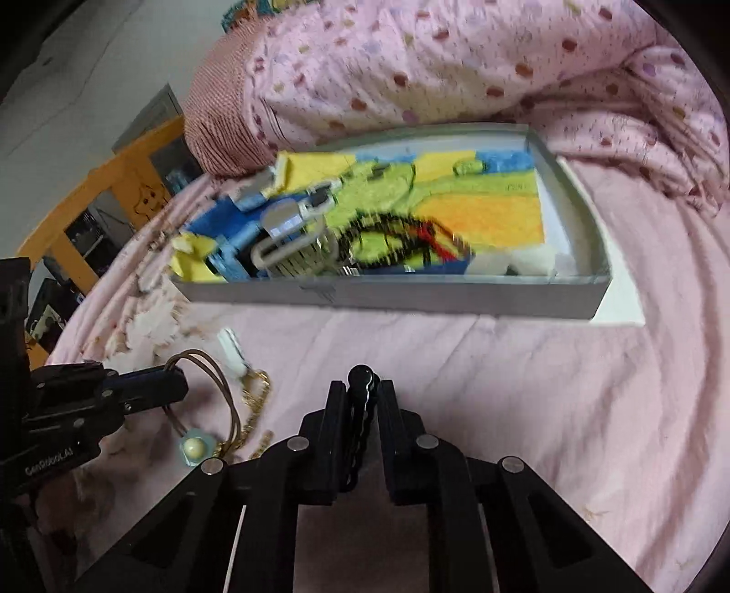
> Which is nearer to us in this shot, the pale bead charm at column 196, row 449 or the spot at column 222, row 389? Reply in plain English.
That's the pale bead charm at column 196, row 449.
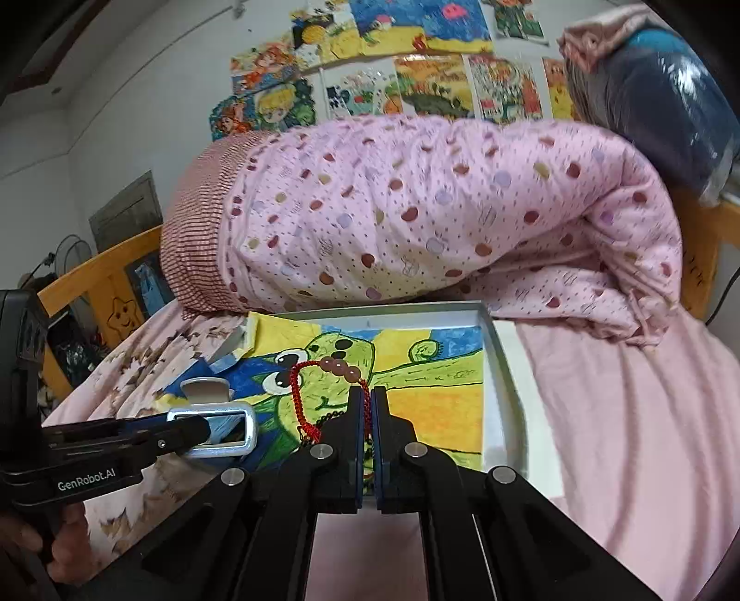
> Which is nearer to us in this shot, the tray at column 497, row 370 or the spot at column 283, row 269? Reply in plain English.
That's the tray at column 497, row 370.
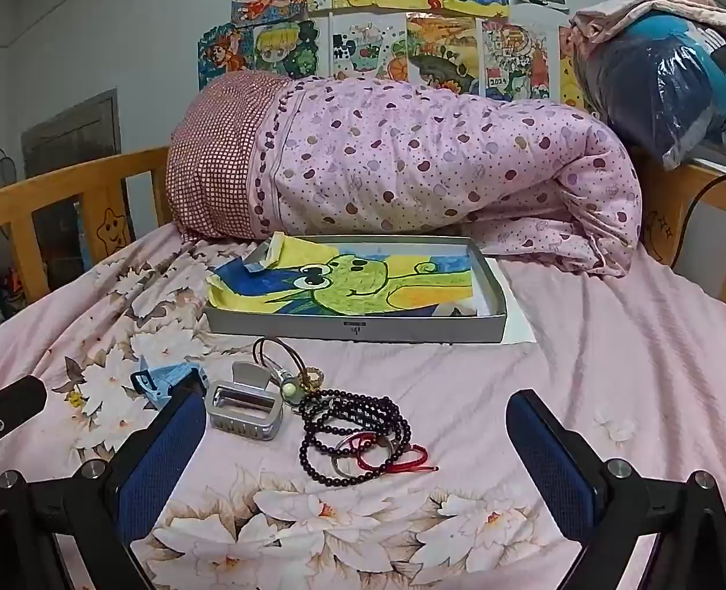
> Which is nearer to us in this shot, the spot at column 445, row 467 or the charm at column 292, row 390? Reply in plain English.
That's the spot at column 445, row 467.
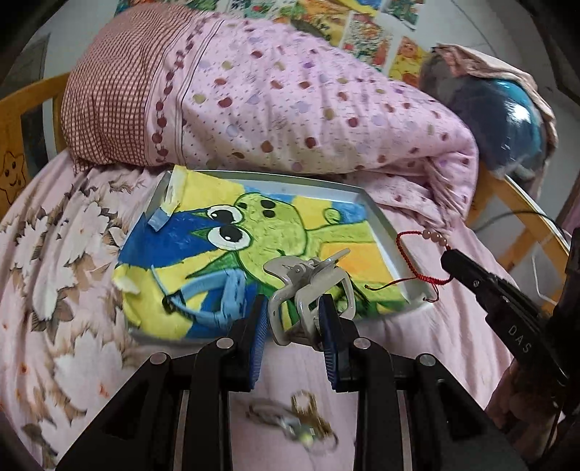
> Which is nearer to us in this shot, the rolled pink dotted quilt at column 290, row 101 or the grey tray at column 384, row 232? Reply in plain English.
That's the rolled pink dotted quilt.
